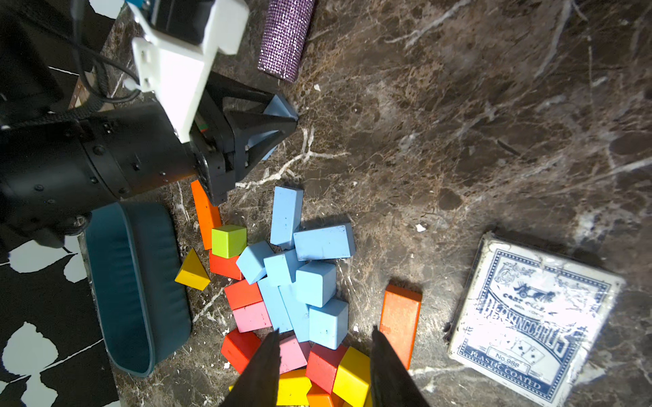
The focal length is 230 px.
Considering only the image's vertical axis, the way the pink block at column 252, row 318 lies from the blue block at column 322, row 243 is down.
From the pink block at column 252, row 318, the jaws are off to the right as seen in the photo.
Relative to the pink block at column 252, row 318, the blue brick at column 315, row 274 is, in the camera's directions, 3.2 in to the right, 2.7 in up and 2.7 in back.
